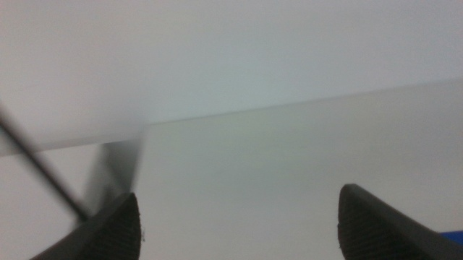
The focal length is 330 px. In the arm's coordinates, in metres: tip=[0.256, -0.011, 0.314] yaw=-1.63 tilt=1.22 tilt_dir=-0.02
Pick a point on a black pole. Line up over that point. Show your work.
Black pole: pixel (18, 141)
Where the gripper would land: below the picture
Offset right in the picture ≈ -0.311 m
Offset up in the picture ≈ 0.253 m
Picture right, in the arm's axes = (cos(yaw), sin(yaw)) = (cos(-1.63), sin(-1.63)) = (-0.059, -0.998)
Picture up, in the arm's axes = (-sin(yaw), cos(yaw)) = (0.998, -0.059)
Move = offset right · picture right + offset up · picture up = -0.311 · (-0.059, -0.998) + 0.253 · (0.998, -0.059) = (0.271, 0.295) m
Target = tip + move = (0.256, -0.011) + (0.271, 0.295) = (0.527, 0.284) m
Distance to move = √(0.271² + 0.295²) = 0.401 m
Lined up to begin with (within 0.02 m)? 0.401 ≥ 0.02, so no
